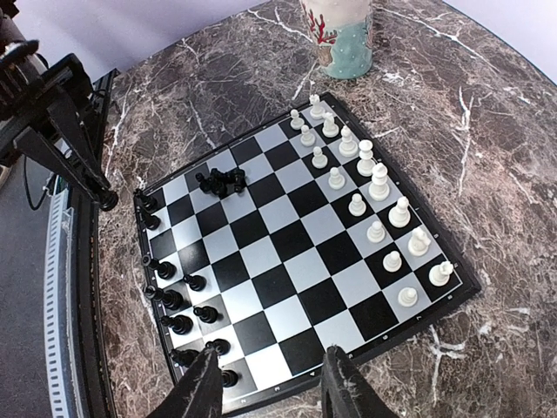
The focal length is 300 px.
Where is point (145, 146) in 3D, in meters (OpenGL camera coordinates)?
(-0.192, 0.097, -0.425)

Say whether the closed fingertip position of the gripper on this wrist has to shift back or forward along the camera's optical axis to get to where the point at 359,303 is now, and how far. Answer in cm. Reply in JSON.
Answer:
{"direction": "forward", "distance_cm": 13.5}

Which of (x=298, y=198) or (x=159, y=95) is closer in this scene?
(x=298, y=198)

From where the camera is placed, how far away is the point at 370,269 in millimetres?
239

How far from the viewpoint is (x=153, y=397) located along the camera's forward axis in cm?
24.8

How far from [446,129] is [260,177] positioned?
0.732 ft

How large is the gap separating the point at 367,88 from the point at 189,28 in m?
0.474

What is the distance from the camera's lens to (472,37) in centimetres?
35.7

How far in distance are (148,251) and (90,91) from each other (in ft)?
0.590

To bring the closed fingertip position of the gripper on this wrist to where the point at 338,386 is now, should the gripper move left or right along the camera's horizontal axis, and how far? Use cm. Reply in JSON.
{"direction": "right", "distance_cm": 1.8}

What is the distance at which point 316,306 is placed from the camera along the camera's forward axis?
23.8 cm

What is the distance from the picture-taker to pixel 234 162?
335 millimetres

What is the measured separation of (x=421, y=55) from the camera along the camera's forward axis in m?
0.362

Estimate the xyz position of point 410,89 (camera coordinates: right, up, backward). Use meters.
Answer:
(0.181, 0.156, -0.337)

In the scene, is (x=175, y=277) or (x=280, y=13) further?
(x=280, y=13)

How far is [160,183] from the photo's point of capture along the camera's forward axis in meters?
0.354

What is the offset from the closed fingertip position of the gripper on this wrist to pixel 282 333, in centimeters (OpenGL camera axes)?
(1.0, -5.1, -14.2)

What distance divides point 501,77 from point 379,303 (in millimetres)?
367

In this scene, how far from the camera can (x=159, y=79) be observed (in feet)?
1.690

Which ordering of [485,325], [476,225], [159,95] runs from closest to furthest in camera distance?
[485,325]
[476,225]
[159,95]

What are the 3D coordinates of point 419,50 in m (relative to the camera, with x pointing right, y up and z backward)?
(0.225, 0.239, -0.367)

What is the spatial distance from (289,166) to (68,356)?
363 mm

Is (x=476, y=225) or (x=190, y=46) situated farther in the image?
(x=190, y=46)

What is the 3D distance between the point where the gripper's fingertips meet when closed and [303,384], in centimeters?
14.9

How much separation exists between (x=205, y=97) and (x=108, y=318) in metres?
0.345

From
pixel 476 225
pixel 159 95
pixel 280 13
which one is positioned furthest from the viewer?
pixel 280 13

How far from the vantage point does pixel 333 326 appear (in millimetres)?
227
